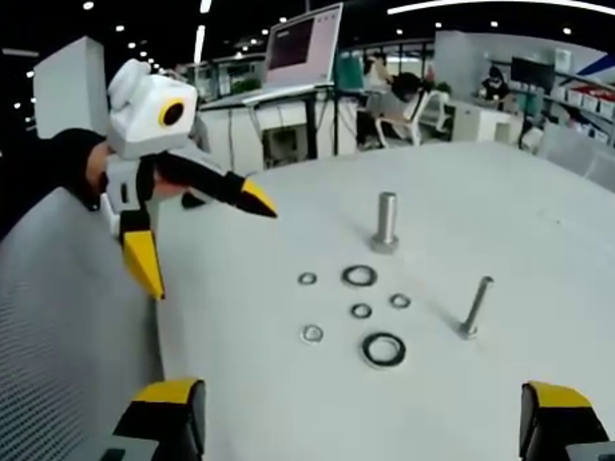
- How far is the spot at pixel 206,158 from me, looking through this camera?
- 0.274 meters
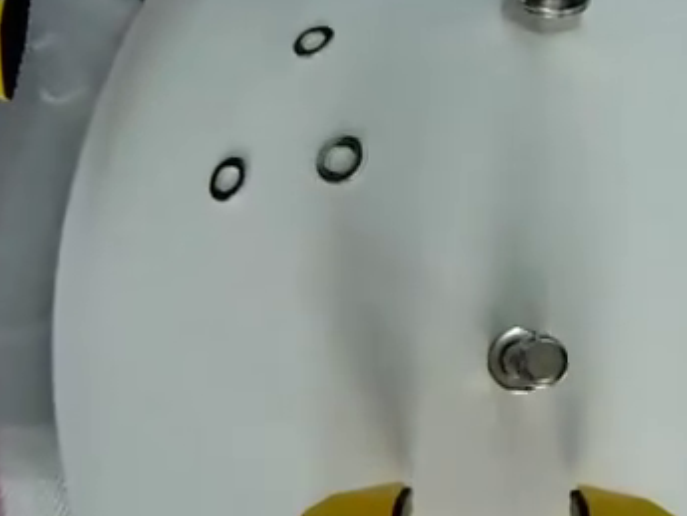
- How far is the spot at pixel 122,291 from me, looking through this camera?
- 0.180 meters
